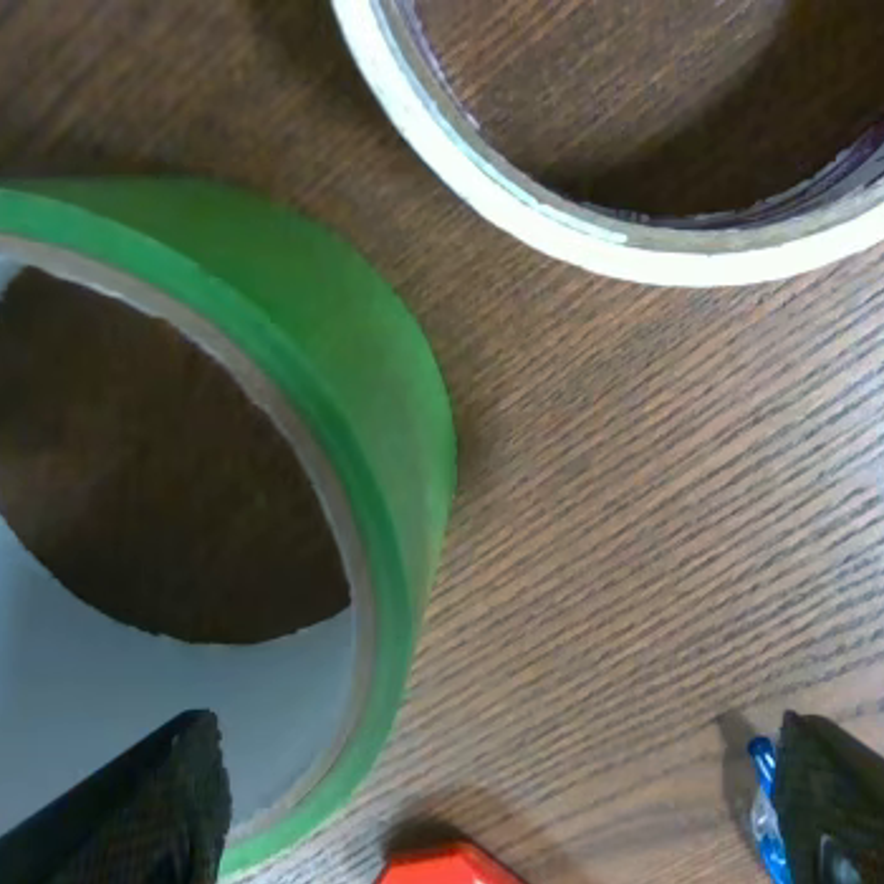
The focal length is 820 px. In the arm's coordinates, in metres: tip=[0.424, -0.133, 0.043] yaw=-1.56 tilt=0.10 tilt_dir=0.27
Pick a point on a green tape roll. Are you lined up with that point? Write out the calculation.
Green tape roll: at (185, 248)
Where the gripper would land: (514, 558)
Offset right in the image: about -0.032 m
Offset up in the image: about 0.056 m
Image right, in the arm's axes = (cos(yaw), sin(yaw)) = (cos(-1.56), sin(-1.56)) = (0.011, -1.000)
Image up, in the arm's axes = (-sin(yaw), cos(yaw)) = (1.000, 0.011)
Move = offset right * image right + offset up * image up = -0.032 * (0.011, -1.000) + 0.056 * (1.000, 0.011) = (0.056, 0.033) m
New position = tip + move = (0.424, -0.133) + (0.056, 0.033) = (0.480, -0.100) m
Length of the move = sqrt(0.056^2 + 0.033^2) = 0.065 m
Lined up (within 0.02 m)? 0.065 >= 0.02, so no
